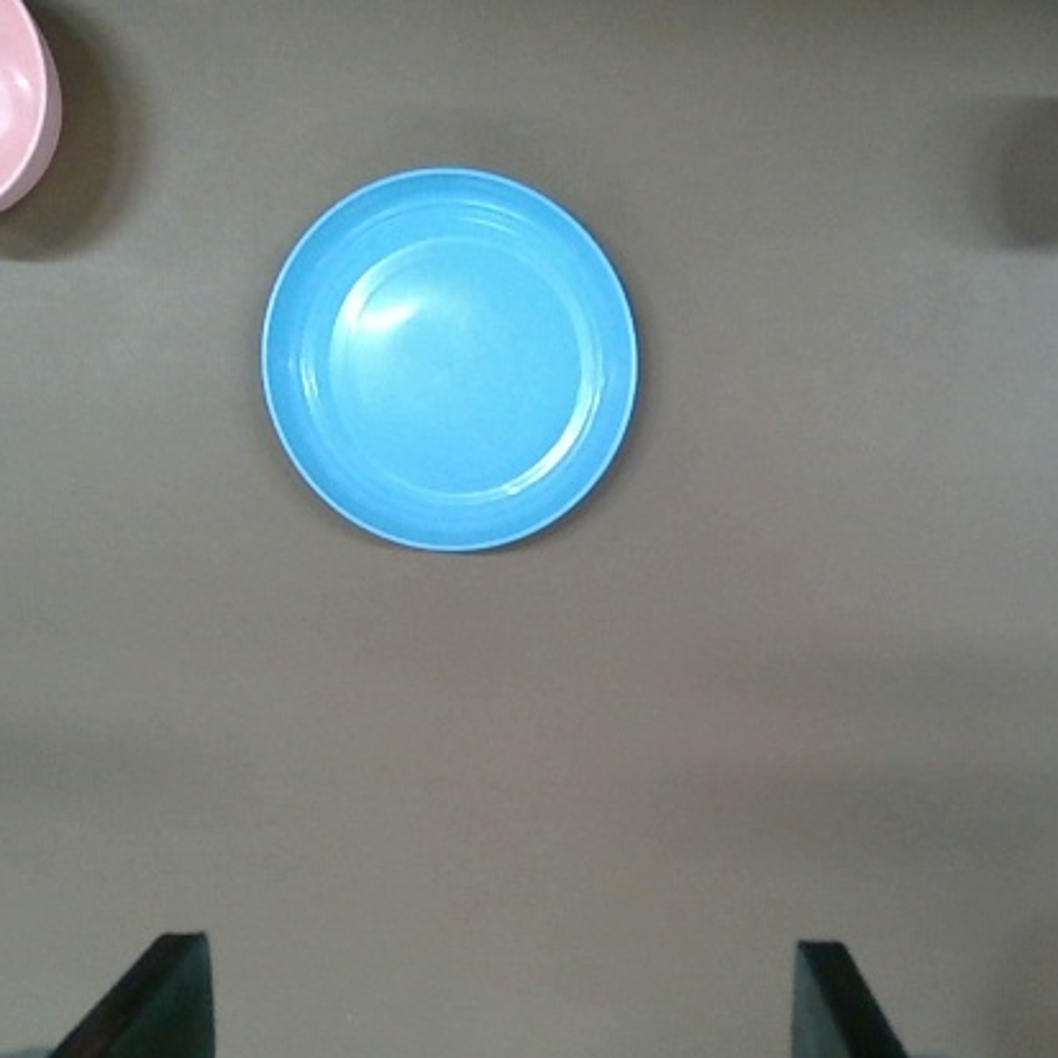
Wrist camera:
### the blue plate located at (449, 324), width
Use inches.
7.8

